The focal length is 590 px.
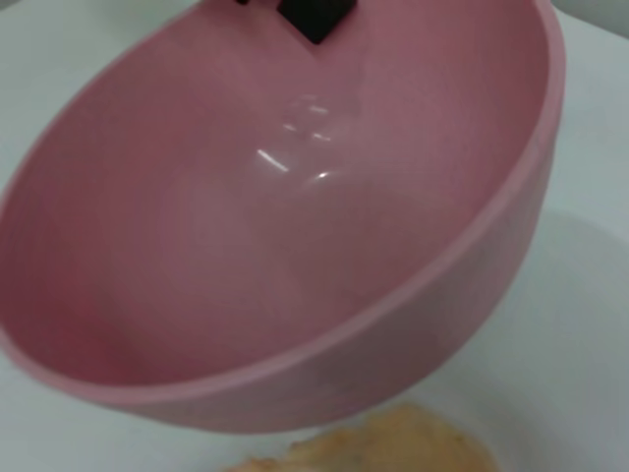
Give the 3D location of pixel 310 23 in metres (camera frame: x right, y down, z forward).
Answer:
(-0.005, -0.087, 0.244)

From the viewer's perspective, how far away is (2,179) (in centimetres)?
39.1

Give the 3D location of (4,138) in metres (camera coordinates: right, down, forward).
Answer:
(-0.222, -0.069, 0.420)

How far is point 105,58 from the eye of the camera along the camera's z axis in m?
0.467

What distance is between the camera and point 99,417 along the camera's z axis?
0.265 meters

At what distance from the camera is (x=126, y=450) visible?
0.252 meters

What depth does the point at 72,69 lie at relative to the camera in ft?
1.525

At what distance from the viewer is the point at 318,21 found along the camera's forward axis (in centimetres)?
24.3

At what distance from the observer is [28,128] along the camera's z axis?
16.71 inches

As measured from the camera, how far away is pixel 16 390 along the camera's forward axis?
283 mm
